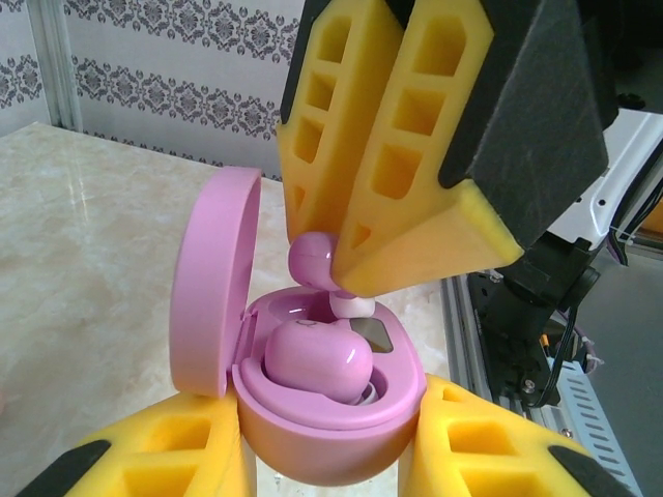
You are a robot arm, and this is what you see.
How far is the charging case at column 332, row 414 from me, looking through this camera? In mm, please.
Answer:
69 millimeters
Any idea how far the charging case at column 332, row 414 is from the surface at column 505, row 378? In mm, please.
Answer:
406 millimeters
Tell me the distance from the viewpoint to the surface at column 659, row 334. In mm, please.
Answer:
537 millimeters
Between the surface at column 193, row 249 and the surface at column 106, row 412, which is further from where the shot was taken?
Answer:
the surface at column 106, row 412
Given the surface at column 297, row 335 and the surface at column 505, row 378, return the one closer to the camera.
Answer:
the surface at column 297, row 335
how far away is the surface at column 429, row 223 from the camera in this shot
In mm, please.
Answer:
72 millimeters
